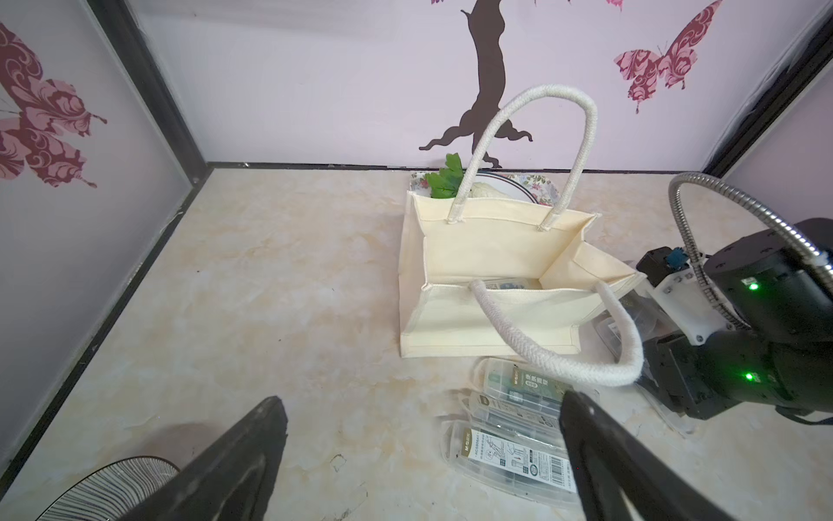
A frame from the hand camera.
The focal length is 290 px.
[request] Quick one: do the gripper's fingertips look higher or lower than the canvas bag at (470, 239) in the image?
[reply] The gripper's fingertips are lower in the image.
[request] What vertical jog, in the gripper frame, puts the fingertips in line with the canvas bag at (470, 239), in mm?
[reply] It's 72mm down.
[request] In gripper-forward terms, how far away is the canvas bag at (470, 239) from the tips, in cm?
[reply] It's 28.2cm.
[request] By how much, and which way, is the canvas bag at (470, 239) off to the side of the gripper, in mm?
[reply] Best guess: 66mm right.
